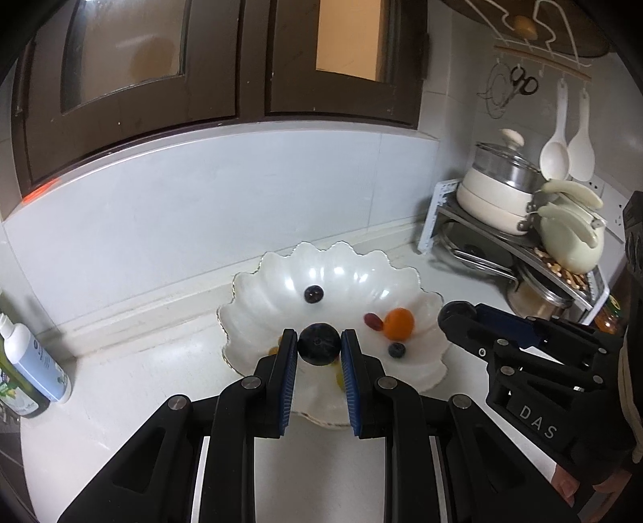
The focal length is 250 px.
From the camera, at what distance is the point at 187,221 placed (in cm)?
27.9

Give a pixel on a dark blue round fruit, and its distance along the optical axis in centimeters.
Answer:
(318,344), 11.8 centimeters

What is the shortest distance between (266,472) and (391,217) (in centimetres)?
49.0

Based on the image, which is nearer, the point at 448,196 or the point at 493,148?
the point at 493,148

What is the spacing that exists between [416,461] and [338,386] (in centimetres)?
24.1

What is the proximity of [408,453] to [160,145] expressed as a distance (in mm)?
328

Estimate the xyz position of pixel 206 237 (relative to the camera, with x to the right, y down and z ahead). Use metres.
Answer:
(-0.152, -0.047, 0.309)

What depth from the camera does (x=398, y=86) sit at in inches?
15.19

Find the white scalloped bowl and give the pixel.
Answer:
(257, 294)

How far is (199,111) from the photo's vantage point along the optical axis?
0.257 m

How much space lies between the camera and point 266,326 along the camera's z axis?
330 millimetres

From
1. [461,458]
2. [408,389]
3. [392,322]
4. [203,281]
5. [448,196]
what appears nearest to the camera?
[461,458]

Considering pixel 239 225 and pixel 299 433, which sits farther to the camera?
pixel 239 225

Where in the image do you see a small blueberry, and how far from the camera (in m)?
(396, 351), 0.300 m

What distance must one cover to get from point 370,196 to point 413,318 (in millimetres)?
234

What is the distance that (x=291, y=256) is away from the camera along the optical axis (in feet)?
1.255

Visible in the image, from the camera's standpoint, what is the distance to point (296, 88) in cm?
30.5

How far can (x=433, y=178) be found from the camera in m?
0.500

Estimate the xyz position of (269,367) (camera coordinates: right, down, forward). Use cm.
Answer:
(-2.0, 3.8, 9.3)

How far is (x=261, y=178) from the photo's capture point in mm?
304
